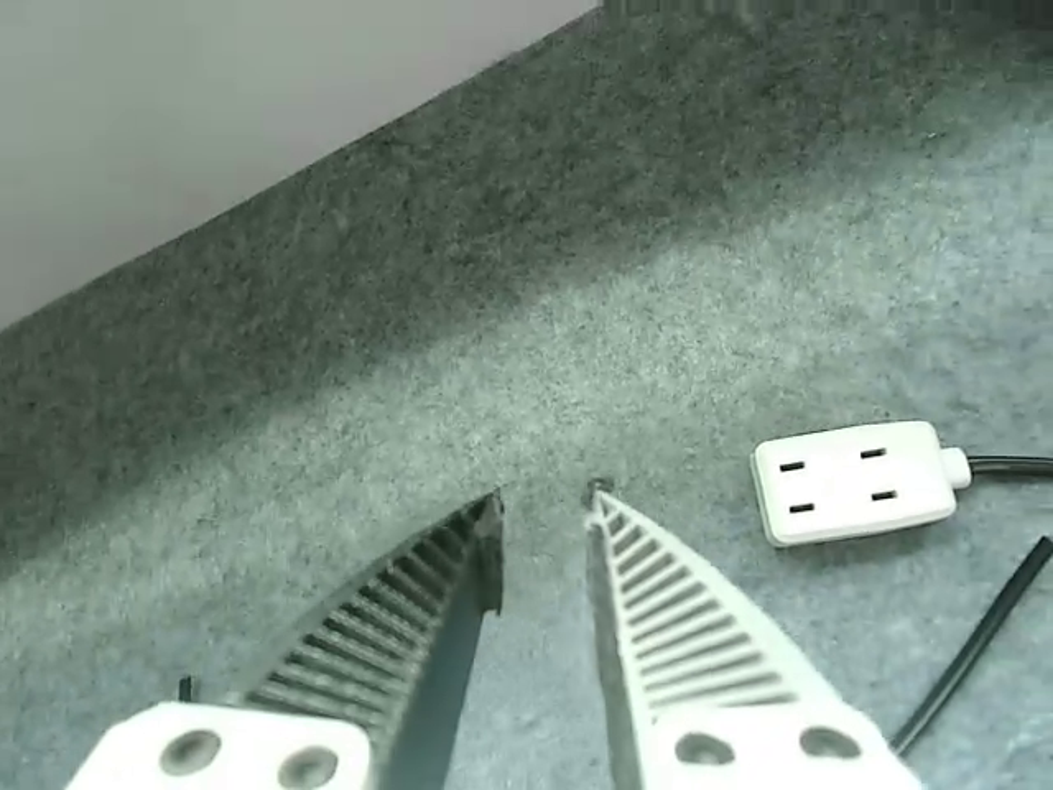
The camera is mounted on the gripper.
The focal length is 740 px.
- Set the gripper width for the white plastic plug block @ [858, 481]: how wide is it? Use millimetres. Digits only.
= 29
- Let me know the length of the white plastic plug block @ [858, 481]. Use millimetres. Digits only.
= 57
